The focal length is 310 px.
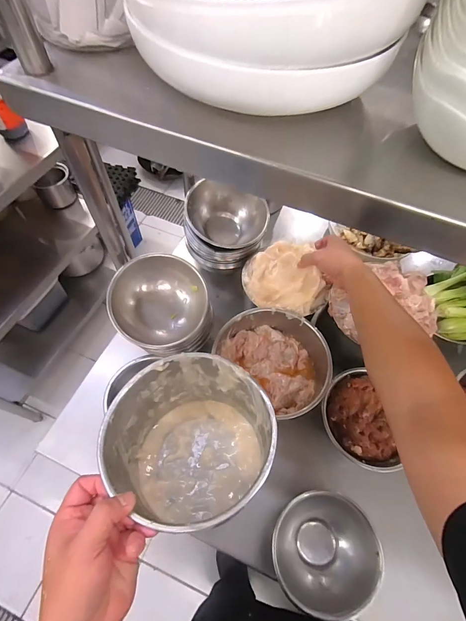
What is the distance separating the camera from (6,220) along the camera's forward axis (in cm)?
119.2

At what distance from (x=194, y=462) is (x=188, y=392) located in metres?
0.091

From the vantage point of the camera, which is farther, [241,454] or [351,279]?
[351,279]

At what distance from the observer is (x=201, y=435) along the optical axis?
0.415 metres

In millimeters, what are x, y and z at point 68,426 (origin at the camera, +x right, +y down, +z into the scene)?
(-310, 219, 568)

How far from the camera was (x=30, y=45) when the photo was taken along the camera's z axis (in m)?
0.283

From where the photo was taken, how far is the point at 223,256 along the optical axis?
0.697 metres

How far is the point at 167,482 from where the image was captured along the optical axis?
0.378 m

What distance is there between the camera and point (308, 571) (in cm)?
44.2

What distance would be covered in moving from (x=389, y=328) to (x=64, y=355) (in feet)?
4.764

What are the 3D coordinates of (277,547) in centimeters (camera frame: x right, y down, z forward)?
(6.8, 36.0, 44.7)

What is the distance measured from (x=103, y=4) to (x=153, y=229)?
170.7 cm

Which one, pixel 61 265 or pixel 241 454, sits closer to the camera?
pixel 241 454

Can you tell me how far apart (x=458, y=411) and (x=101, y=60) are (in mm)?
489

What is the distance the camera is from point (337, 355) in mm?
611

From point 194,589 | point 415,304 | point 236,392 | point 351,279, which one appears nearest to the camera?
point 236,392

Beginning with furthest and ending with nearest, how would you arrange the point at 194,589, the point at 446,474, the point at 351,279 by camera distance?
the point at 194,589, the point at 351,279, the point at 446,474

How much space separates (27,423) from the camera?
1.296 metres

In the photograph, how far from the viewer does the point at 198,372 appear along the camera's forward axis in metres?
0.387

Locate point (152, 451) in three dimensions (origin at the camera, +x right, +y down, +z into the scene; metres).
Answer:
(-0.107, 0.187, 0.398)

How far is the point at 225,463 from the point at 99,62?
464 millimetres

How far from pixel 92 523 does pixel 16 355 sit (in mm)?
1263
